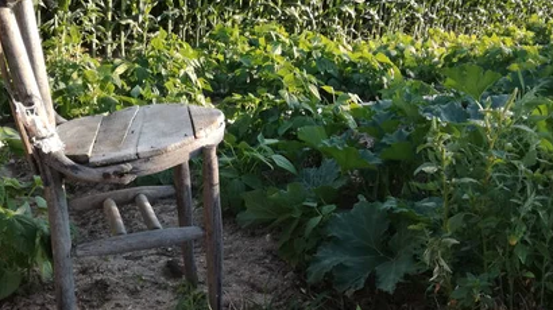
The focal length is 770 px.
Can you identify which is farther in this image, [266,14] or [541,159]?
[266,14]

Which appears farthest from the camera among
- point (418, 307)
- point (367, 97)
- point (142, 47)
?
point (142, 47)

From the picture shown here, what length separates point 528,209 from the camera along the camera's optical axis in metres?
2.10

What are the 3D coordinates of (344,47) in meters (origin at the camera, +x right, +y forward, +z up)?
(0.59, 6.73, 0.93)

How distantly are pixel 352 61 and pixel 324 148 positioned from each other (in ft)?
8.63

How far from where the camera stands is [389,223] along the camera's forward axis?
8.78ft

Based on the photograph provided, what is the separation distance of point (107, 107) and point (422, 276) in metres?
2.04

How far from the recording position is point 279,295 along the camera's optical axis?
2.88 m

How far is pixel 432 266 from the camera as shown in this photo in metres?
2.32

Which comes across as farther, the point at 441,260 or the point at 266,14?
the point at 266,14

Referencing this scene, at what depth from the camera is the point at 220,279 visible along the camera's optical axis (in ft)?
8.31

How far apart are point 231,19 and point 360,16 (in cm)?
280

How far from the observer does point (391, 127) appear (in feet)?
10.1

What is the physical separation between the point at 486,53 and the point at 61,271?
13.3ft

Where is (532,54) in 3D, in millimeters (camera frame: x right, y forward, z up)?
(1583, 4754, 622)

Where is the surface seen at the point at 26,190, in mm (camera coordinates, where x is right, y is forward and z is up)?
(-1140, 3545, -163)

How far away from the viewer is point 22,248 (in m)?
2.46

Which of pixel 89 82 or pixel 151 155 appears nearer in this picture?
pixel 151 155

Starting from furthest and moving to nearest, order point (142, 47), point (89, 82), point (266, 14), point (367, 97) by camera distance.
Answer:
1. point (266, 14)
2. point (142, 47)
3. point (367, 97)
4. point (89, 82)

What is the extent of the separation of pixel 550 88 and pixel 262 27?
335cm

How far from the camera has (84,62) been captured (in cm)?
496

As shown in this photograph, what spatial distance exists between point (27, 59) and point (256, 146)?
5.72ft

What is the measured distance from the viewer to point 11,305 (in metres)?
2.69
